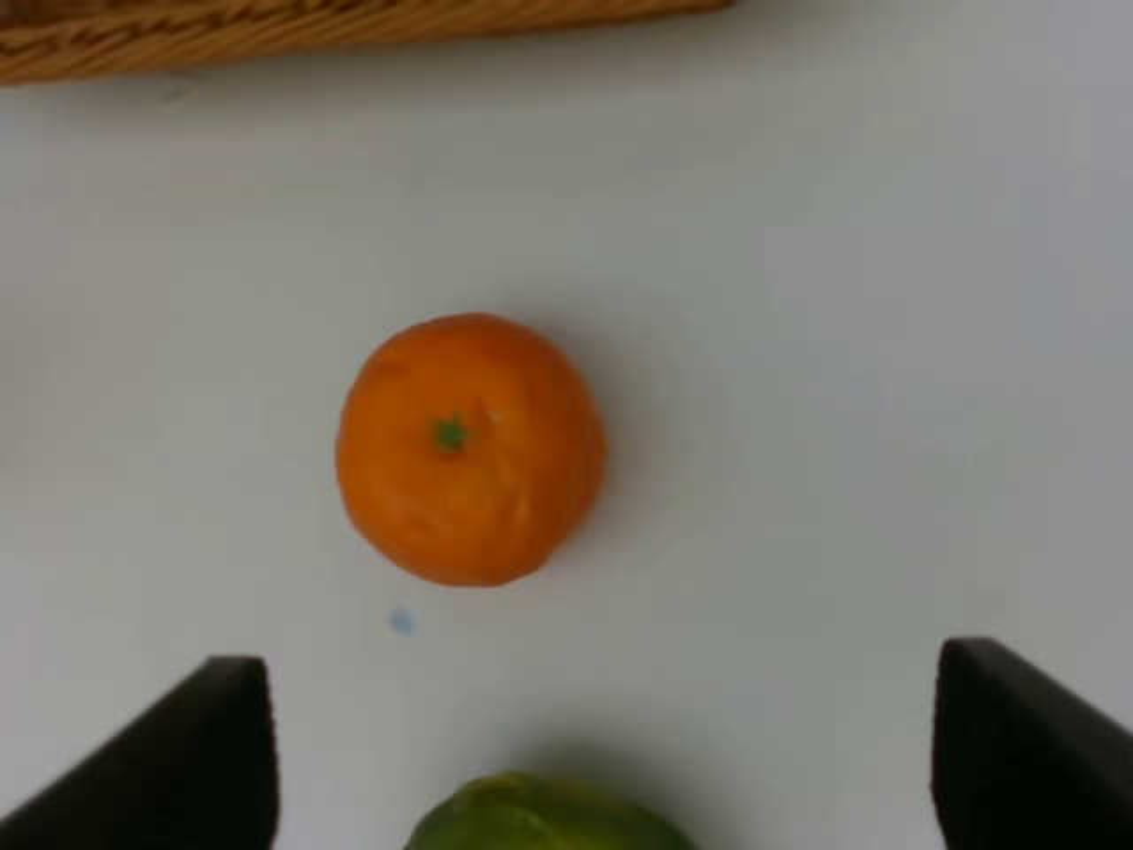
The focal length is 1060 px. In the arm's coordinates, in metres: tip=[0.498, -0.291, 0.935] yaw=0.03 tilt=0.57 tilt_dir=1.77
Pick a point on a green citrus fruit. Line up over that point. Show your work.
Green citrus fruit: at (542, 813)
Going straight down, the gripper lands at: (654, 645)
Gap right in the picture ≈ -0.028 m
Gap up in the picture ≈ -0.040 m
Picture right, in the arm's axes = (cos(yaw), sin(yaw)) = (cos(0.03), sin(0.03)) = (1.000, 0.030)
Picture up, in the arm's axes = (-sin(yaw), cos(yaw)) = (-0.030, 1.000)
Move = gap right × picture right + gap up × picture up = -0.028 × (1.000, 0.030) + (-0.040) × (-0.030, 1.000) = (-0.027, -0.041) m
Target = tip + move = (0.498, -0.291) + (-0.027, -0.041) = (0.471, -0.332) m
Length of the move = √((-0.027)² + (-0.041)²) = 0.049 m
Lined up already (within 0.02 m)? 0.049 ≥ 0.02, so no
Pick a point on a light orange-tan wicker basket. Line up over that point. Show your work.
Light orange-tan wicker basket: at (266, 32)
Going straight down, the gripper lands at: (654, 645)
Gap right in the picture ≈ -0.112 m
Gap up in the picture ≈ 0.185 m
Picture right, in the arm's axes = (cos(yaw), sin(yaw)) = (cos(0.03), sin(0.03)) = (1.000, 0.030)
Picture up, in the arm's axes = (-sin(yaw), cos(yaw)) = (-0.030, 1.000)
Move = gap right × picture right + gap up × picture up = -0.112 × (1.000, 0.030) + 0.185 × (-0.030, 1.000) = (-0.118, 0.182) m
Target = tip + move = (0.498, -0.291) + (-0.118, 0.182) = (0.380, -0.109) m
Length of the move = √((-0.118)² + 0.182²) = 0.217 m
Lined up already (within 0.02 m)? 0.217 ≥ 0.02, so no
